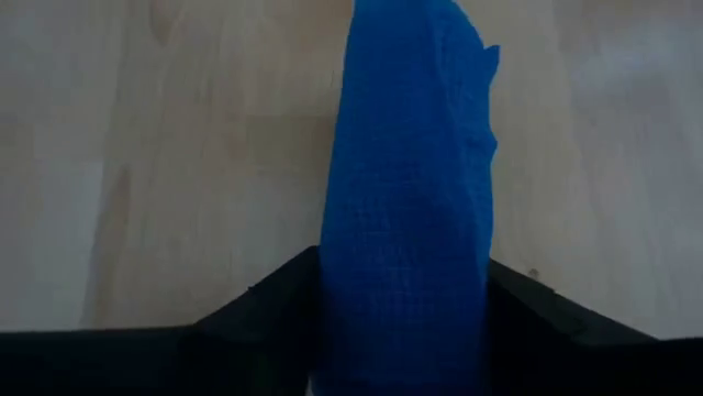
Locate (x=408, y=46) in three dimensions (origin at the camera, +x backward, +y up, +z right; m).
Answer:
(-0.085, 0.037, 0.013)

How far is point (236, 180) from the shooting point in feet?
0.396

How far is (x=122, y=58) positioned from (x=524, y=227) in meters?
0.157

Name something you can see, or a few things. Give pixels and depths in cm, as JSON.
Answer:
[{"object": "bandage", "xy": [406, 165], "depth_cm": 8.1}]

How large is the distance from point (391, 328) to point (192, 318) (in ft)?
0.218

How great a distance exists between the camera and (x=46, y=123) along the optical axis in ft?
0.393

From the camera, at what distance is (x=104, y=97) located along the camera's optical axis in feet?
0.407

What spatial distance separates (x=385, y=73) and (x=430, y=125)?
0.017 metres

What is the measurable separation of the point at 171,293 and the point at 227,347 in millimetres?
78

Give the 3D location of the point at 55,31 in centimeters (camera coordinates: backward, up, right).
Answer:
(-12.8, 6.1, -10.9)

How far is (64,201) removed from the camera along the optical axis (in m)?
0.114

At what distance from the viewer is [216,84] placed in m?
0.129

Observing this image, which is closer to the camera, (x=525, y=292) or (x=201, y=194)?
(x=525, y=292)

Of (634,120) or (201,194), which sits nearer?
(201,194)

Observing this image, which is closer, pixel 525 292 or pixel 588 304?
pixel 525 292

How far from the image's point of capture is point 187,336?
0.036 metres

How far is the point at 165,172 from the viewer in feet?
0.391

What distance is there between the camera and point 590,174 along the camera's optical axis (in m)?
0.133
